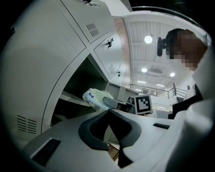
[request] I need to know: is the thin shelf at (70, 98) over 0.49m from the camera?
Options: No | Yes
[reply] No
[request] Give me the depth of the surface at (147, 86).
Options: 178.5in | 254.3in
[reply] 178.5in
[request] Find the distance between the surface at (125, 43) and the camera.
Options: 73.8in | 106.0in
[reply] 73.8in
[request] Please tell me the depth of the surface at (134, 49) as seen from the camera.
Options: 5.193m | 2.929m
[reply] 2.929m
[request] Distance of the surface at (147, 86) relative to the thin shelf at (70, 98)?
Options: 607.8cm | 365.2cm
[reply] 607.8cm
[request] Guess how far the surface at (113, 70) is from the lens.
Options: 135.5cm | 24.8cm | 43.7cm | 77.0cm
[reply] 43.7cm
